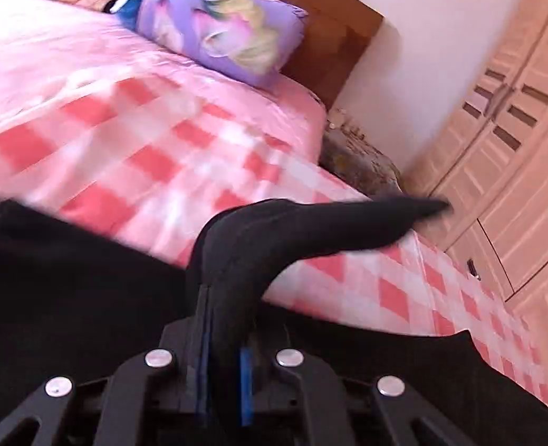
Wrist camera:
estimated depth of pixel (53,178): 0.25 metres
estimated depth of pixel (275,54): 1.01 metres
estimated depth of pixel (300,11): 1.11 metres
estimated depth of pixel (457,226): 1.17 metres
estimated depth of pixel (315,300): 0.32 metres
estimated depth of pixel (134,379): 0.06 metres
